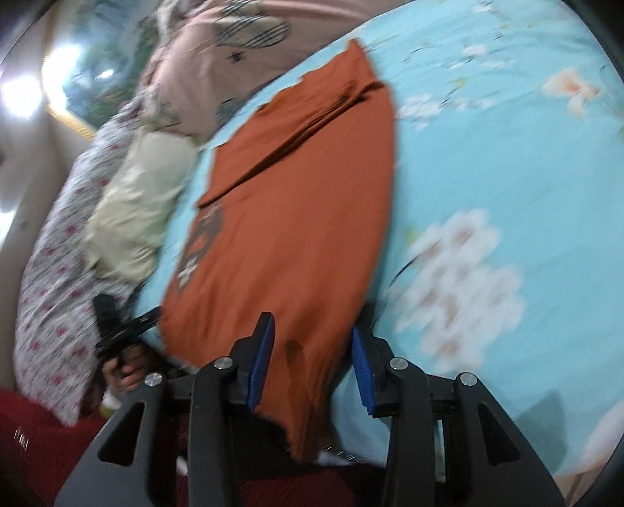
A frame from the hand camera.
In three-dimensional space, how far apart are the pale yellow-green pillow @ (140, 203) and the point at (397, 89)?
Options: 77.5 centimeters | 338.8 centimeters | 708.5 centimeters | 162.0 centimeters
77.5 centimeters
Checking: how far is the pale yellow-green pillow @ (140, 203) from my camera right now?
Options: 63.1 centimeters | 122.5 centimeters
63.1 centimeters
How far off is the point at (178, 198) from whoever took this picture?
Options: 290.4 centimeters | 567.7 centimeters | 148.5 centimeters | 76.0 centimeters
76.0 centimeters
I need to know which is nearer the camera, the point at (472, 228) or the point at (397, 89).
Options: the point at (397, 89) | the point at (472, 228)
the point at (472, 228)
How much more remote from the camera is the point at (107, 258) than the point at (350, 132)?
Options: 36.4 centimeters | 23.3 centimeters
36.4 centimeters
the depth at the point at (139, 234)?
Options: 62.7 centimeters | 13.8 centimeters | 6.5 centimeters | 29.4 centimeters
62.7 centimeters
